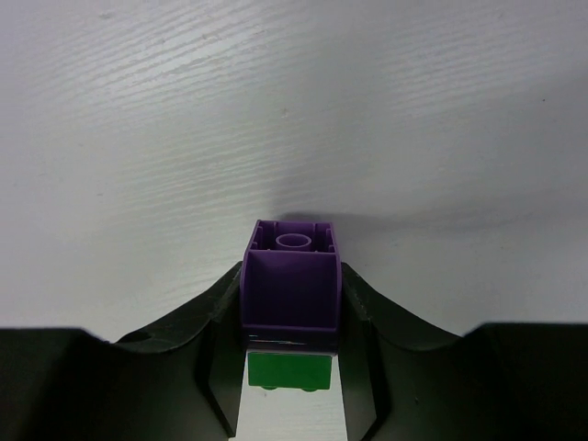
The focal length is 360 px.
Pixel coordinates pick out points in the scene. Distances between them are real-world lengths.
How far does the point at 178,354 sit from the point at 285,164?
114 millimetres

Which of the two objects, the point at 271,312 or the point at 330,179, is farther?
the point at 330,179

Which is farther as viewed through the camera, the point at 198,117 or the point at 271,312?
the point at 198,117

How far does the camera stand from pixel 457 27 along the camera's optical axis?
13.6cm

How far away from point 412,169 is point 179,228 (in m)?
0.114

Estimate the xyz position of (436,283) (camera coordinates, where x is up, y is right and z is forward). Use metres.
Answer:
(-0.031, 0.069, 0.171)

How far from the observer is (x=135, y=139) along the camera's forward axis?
16.9cm

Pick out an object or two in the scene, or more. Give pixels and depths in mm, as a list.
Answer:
- purple lego (292,280): 118 mm
- green lego (290,371): 128 mm

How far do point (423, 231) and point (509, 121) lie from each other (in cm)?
5.6

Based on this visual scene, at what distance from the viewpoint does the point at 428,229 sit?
6.41 inches

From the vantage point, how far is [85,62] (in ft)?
0.525

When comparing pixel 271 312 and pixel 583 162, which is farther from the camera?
pixel 583 162

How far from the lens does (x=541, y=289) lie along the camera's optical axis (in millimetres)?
164

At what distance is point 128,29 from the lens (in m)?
0.153

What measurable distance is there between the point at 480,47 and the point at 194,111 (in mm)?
119

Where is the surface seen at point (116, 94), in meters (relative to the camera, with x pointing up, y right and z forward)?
(0.057, -0.079, 0.163)

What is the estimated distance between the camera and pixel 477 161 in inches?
5.92

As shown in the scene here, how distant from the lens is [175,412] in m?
0.062
